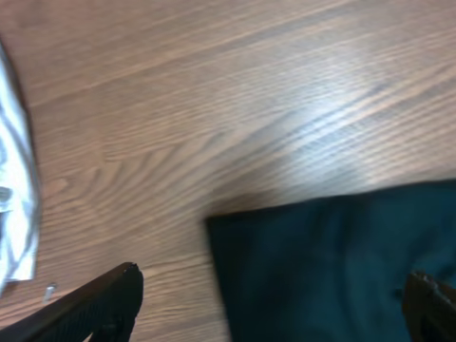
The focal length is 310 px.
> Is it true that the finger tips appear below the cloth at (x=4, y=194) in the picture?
yes
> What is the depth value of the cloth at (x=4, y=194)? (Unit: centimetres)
31.9
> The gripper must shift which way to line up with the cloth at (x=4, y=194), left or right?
left
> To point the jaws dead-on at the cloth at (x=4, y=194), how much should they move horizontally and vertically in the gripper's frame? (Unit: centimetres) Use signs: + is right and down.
[-28.2, 8.9]
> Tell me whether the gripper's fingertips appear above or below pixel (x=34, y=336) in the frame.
above
